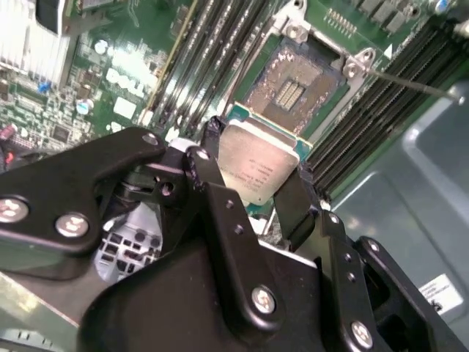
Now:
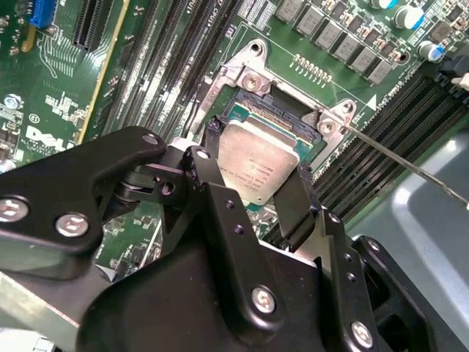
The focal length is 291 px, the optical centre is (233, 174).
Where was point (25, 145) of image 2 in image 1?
[104, 86]
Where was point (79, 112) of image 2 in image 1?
[152, 56]
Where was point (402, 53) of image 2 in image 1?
[414, 7]
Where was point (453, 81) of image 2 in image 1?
[455, 28]
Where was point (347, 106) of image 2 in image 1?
[368, 54]
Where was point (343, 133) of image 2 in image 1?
[364, 77]
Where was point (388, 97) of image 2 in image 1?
[401, 46]
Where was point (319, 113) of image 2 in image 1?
[345, 58]
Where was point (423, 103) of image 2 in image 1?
[430, 51]
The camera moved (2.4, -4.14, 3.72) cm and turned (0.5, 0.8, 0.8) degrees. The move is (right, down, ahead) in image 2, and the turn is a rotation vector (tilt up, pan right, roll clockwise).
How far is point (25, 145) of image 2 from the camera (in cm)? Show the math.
Match in image 1: (104, 86)
Lens distortion: small
Without the rotation = (104, 86) rotated by (-0.5, -0.8, -0.8) degrees = (98, 90)
Shift in x = 98 − 25 = 73 px
Pixels from centre = 98 − 233 = -135 px
Depth = (focal length × move right − pixels from centre × move ahead) ÷ shift = (291 × 2.4 − (-135) × 3.72) ÷ 73 = (698.4 − (-502.2)) ÷ 73 = 1200.6 ÷ 73 = 16.4 cm
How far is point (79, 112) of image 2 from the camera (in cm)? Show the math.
Match in image 1: (152, 56)
Lens distortion: small
Without the rotation = (152, 56) rotated by (-0.5, -0.8, -0.8) degrees = (146, 60)
Shift in x = 146 − 79 = 67 px
Pixels from centre = 146 − 233 = -87 px
Depth = (focal length × move right − pixels from centre × move ahead) ÷ shift = (291 × 2.4 − (-87) × 3.72) ÷ 67 = (698.4 − (-323.64)) ÷ 67 = 1022.04 ÷ 67 = 15.3 cm
